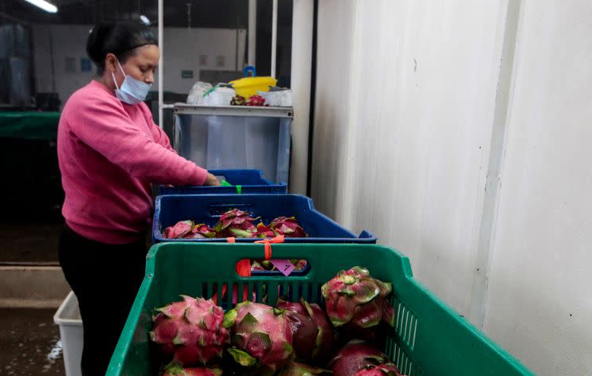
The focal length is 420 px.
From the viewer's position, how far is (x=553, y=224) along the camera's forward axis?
2.24 feet

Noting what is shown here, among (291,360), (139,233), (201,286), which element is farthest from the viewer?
(139,233)

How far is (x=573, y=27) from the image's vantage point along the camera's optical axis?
66 cm

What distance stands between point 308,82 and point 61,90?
249 inches

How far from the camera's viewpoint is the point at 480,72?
35.7 inches

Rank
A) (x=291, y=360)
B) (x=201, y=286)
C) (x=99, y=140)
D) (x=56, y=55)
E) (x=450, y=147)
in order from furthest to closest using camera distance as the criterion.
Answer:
(x=56, y=55)
(x=99, y=140)
(x=450, y=147)
(x=201, y=286)
(x=291, y=360)

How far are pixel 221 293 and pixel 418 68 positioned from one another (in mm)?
873

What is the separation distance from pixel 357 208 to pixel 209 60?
6384 millimetres

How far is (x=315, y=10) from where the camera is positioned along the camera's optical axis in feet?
10.5

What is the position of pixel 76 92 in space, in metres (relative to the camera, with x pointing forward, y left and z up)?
(1.42, 0.74, 0.33)

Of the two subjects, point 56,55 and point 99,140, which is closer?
point 99,140

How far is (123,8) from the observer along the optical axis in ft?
23.6

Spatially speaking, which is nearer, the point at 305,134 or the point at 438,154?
the point at 438,154

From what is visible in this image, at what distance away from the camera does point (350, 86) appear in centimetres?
210

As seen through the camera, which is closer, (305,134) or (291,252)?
(291,252)

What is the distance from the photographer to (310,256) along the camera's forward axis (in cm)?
87

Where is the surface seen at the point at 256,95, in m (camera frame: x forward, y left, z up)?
(2.50, 0.23, 0.55)

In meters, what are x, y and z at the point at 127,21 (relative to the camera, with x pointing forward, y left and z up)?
(1.49, 0.60, 0.59)

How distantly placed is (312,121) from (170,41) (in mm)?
5433

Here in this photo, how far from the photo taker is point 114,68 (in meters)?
1.51

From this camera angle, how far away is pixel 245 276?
2.87 ft

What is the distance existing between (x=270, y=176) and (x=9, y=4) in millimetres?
6613

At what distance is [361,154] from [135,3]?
21.7 feet
